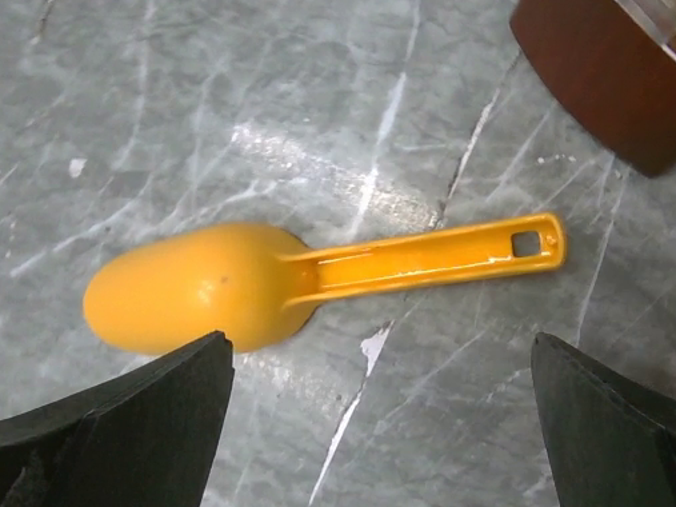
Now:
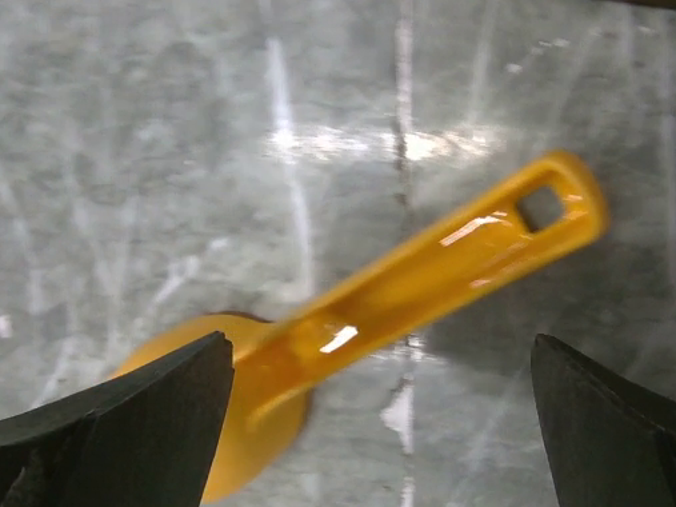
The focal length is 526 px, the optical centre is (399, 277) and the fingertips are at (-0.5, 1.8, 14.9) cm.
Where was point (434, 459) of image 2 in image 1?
[383, 385]
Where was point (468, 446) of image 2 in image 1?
[412, 383]
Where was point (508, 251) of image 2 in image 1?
[497, 261]
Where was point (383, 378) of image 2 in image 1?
[373, 316]
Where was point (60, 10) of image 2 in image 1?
out of view
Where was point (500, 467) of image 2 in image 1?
[427, 405]
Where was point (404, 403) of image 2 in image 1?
[381, 339]
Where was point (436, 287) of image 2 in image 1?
[441, 266]
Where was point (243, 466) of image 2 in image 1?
[248, 340]
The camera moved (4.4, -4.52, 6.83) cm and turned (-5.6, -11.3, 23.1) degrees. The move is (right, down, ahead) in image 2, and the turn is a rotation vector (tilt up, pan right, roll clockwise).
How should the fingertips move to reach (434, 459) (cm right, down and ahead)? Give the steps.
Match in image 1: (383, 385)
Lens distortion: small
Without the rotation = (383, 385) rotated by (5.6, 11.3, -23.1) degrees = (518, 312)
Parallax in y = 312 - 459 = -147 px
Pixels from centre = 312 - 277 = 35 px
Depth = (focal length * move down - pixels from centre * move ahead) / parallax = (526 * (-4.52) - 35 * 6.83) / (-147) = (-2377.52 - 239.05) / (-147) = -2616.57 / (-147) = 17.8 cm
Right of the camera = (x - centre x) * depth / focal length = (434 - 399) * 17.8 / 526 = 1.2 cm
Down from the camera = (y - centre y) * depth / focal length = (459 - 277) * 17.8 / 526 = 6.2 cm
From the fingertips = (right, down, depth) - fingertips = (1.2, 6.2, 17.8) - (-0.5, 1.8, 14.9) = (1.7, 4.4, 2.9) cm
Would closing now pinch that exact spot? no
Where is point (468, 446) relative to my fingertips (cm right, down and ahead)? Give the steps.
Match in image 1: (412, 383)
Lens distortion: small
Without the rotation = (412, 383) rotated by (5.6, 11.3, -23.1) degrees = (546, 299)
Parallax in y = 299 - 446 = -147 px
Pixels from centre = 299 - 277 = 22 px
Depth = (focal length * move down - pixels from centre * move ahead) / parallax = (526 * (-4.52) - 22 * 6.83) / (-147) = (-2377.52 - 150.26) / (-147) = -2527.78 / (-147) = 17.2 cm
Right of the camera = (x - centre x) * depth / focal length = (468 - 399) * 17.2 / 526 = 2.3 cm
Down from the camera = (y - centre y) * depth / focal length = (446 - 277) * 17.2 / 526 = 5.5 cm
From the fingertips = (right, down, depth) - fingertips = (2.3, 5.5, 17.2) - (-0.5, 1.8, 14.9) = (2.8, 3.7, 2.3) cm
Would closing now pinch that exact spot? no
